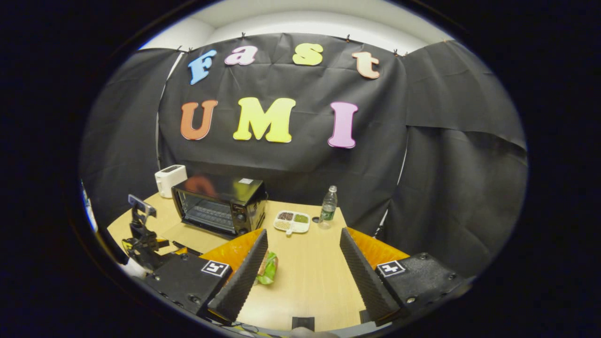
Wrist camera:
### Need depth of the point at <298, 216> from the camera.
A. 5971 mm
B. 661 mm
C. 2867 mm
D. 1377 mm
B.

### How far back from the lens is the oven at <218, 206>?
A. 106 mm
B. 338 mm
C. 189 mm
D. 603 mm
D.

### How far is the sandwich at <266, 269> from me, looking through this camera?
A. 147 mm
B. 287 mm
B.

